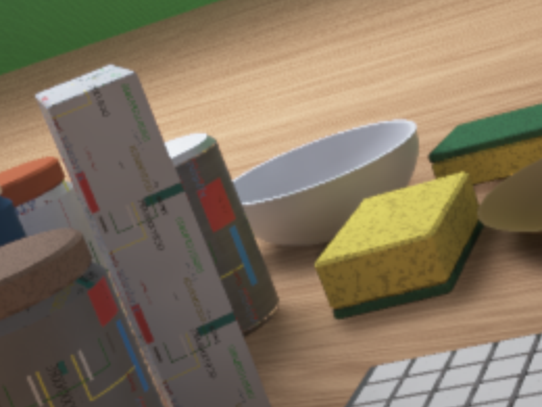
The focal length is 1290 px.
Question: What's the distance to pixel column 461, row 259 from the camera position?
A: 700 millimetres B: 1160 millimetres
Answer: A: 700 millimetres

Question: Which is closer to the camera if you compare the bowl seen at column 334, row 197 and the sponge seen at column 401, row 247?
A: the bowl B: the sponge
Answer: B: the sponge

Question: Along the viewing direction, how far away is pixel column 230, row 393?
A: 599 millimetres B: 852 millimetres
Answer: A: 599 millimetres

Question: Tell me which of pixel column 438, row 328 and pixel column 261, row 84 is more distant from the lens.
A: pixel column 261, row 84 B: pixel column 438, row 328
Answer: A: pixel column 261, row 84

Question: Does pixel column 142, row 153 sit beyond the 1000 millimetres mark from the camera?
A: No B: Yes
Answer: A: No

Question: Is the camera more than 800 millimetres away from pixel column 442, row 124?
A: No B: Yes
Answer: B: Yes

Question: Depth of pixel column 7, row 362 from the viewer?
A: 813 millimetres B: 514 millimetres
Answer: B: 514 millimetres

